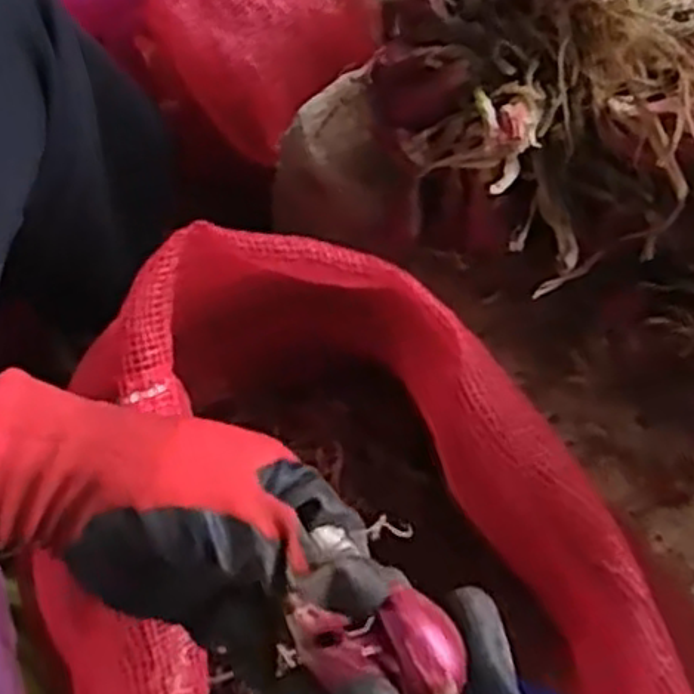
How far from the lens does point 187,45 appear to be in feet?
2.05

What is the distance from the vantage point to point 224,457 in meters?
0.33

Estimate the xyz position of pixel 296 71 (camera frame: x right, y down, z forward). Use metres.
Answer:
(-0.038, -0.204, 0.650)

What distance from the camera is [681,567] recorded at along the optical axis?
49.6 cm

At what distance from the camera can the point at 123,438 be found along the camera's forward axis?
0.32 m

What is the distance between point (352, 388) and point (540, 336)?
0.396 ft

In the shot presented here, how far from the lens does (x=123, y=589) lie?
0.36 m

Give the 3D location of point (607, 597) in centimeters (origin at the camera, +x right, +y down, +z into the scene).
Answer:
(11.1, 10.6, 44.5)

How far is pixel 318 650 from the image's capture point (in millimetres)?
319

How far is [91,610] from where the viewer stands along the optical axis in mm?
521

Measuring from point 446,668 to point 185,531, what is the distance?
0.09m

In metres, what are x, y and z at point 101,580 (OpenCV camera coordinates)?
(-0.094, 0.086, 0.352)

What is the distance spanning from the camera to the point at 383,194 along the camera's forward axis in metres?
0.52

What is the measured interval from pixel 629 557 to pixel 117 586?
9.34 inches

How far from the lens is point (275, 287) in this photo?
0.52 m

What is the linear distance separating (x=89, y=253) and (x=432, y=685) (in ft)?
1.18
